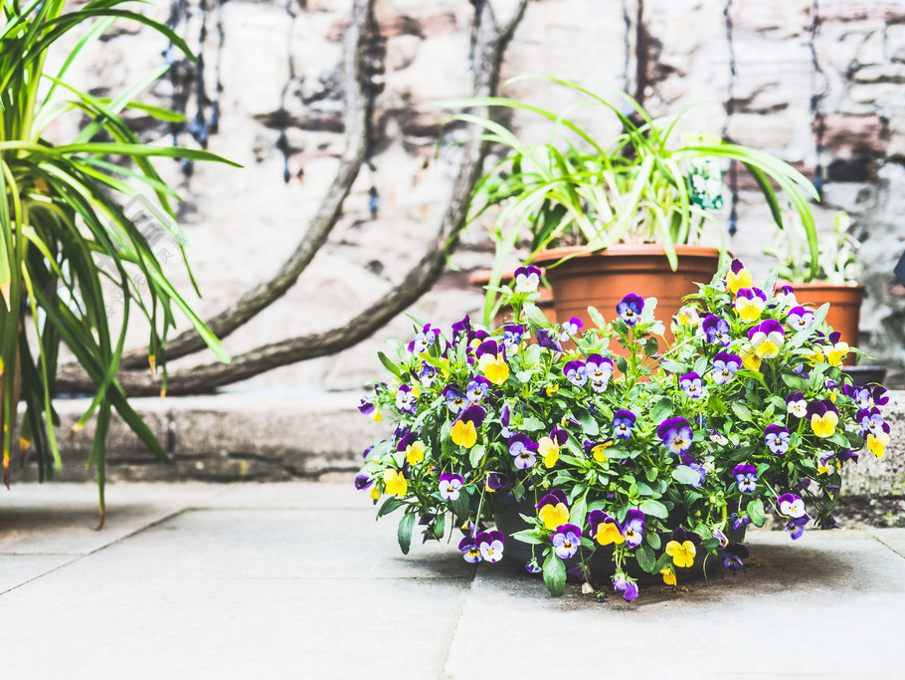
> Estimate the distance from the camera to the terracotta pot at (626,279). Tell me briefly.
134 centimetres.
> Estimate the distance from the camera to the spider plant at (616,182). Tell me briefly.
140 centimetres.
> Estimate the distance from the camera to the dark plastic flower bowl. Tell me briefly.
109 centimetres.
> Estimate the distance from the camera to the pansy flower arrangement. Tell me briefly.
104 centimetres.
> Estimate the distance from the camera to pixel (285,382). Tell me briefly.
182 centimetres.
> Estimate the distance from the camera to the clay pot rim at (623,252). Tell me briefly.
133 centimetres.
> So how far away from us is pixel (761,8) in this picture? Tell me briefly.
Depth: 173 centimetres.
